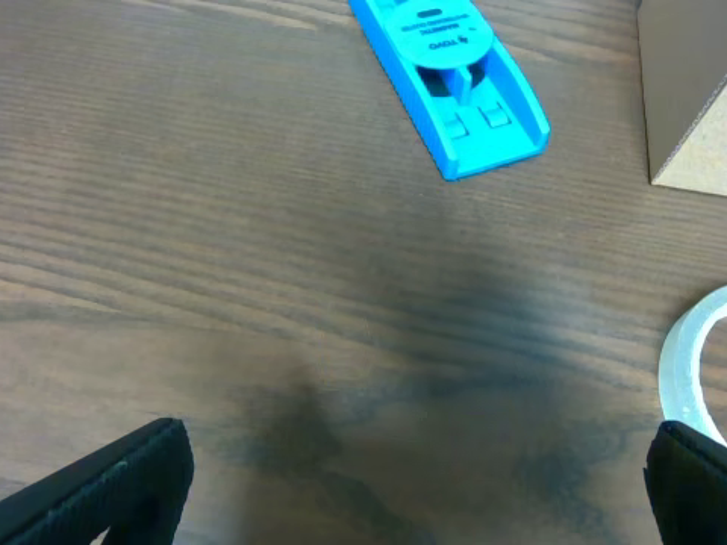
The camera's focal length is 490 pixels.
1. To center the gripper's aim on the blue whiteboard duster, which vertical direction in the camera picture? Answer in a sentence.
Shift up, then it points at the blue whiteboard duster.
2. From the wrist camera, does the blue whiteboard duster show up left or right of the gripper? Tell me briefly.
Right for the blue whiteboard duster.
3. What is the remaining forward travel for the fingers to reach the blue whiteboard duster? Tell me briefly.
Approximately 0.18 meters.
